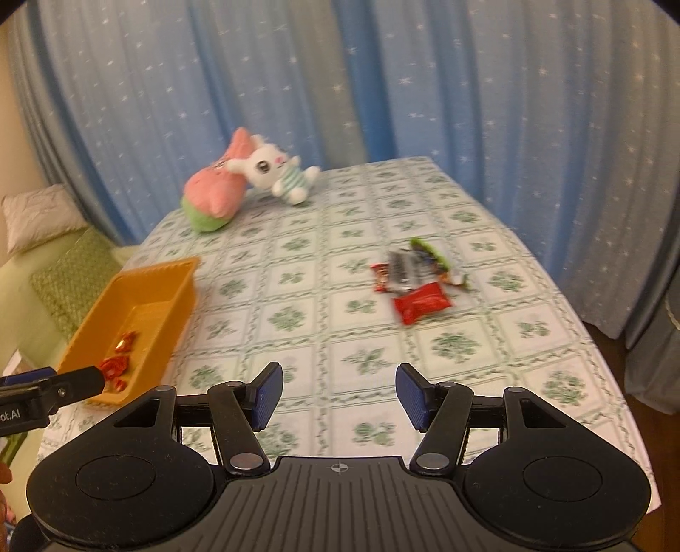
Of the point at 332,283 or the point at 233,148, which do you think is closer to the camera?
the point at 332,283

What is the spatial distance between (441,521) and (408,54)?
0.913 metres

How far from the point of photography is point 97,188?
113.0cm

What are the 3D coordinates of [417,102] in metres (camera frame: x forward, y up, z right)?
(0.740, 0.525, 0.216)

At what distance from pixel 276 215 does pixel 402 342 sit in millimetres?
442

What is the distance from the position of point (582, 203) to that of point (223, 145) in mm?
1263

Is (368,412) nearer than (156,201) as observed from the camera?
Yes

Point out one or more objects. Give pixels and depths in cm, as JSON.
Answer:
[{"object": "orange tray", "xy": [178, 305], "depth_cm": 42.4}, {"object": "red packet", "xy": [420, 301], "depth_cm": 36.2}]

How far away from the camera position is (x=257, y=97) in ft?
2.613

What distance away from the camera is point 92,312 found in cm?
42.8

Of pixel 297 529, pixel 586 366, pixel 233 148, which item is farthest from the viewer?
pixel 233 148

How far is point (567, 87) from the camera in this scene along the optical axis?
53.4 cm

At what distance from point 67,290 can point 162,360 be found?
1.067 meters

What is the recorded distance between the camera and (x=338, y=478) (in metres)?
0.053

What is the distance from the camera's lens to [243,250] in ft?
1.900

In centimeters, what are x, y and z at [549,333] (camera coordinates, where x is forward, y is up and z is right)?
(31.5, -4.6, 24.9)

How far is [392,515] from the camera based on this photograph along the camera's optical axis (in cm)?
4.3

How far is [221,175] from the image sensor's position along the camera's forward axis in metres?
0.627
